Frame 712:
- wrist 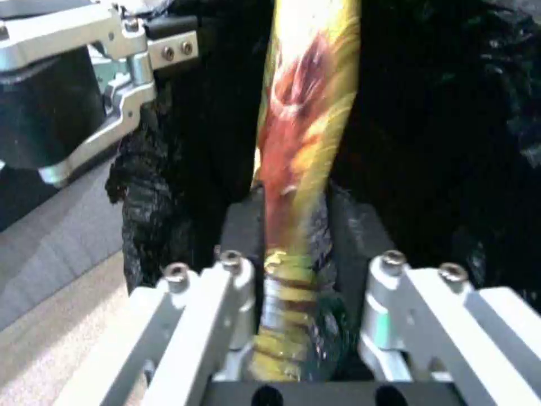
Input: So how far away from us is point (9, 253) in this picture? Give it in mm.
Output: 585 mm.
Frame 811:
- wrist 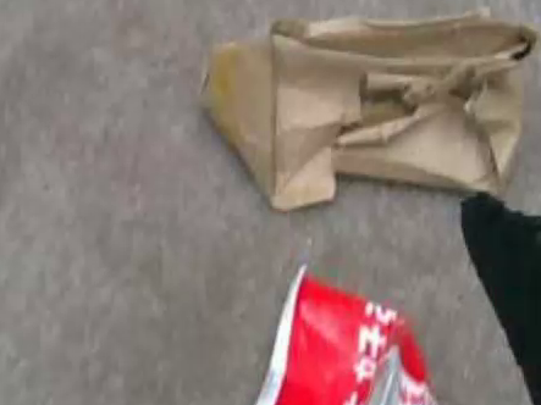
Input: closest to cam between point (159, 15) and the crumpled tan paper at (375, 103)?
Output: The crumpled tan paper at (375, 103).
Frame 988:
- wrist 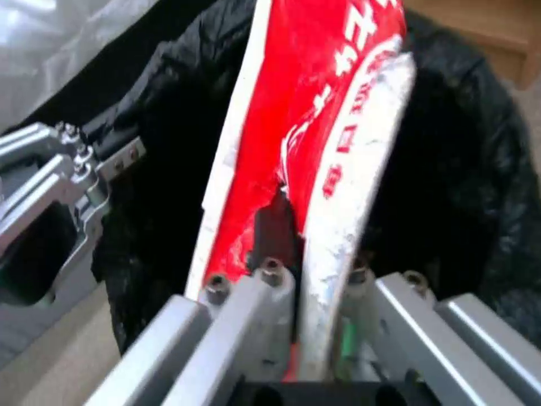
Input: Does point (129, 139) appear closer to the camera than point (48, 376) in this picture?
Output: Yes.
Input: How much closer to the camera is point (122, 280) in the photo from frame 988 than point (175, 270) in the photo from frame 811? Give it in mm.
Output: 149 mm.
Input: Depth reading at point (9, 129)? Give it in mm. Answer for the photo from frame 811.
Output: 394 mm.
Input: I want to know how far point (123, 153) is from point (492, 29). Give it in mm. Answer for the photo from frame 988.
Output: 651 mm.
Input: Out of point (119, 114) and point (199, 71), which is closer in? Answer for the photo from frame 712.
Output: Point (119, 114).
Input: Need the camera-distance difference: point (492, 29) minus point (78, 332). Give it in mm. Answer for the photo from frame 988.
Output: -135 mm.
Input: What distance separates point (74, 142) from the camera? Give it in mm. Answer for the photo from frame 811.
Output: 386 mm.
